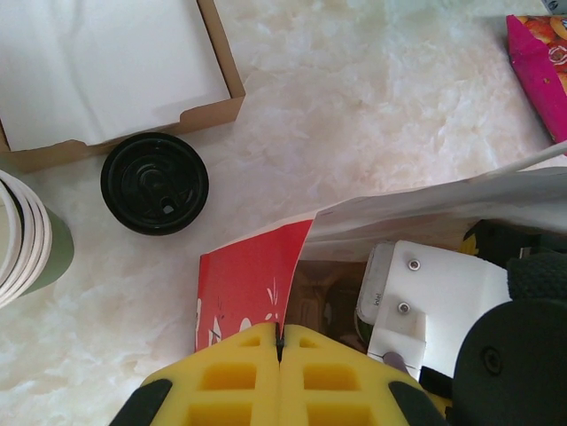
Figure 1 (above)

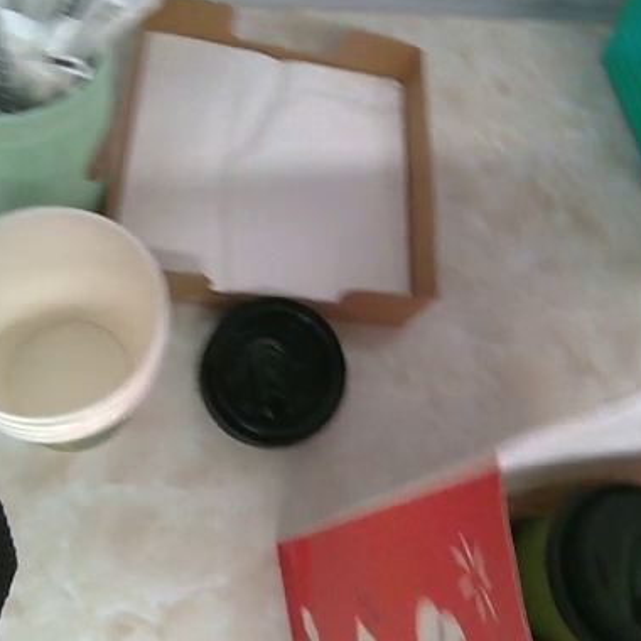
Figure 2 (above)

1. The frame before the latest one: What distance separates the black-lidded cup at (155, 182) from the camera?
Looks like 318 mm.
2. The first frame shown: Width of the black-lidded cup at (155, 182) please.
The black-lidded cup at (155, 182): about 90 mm.
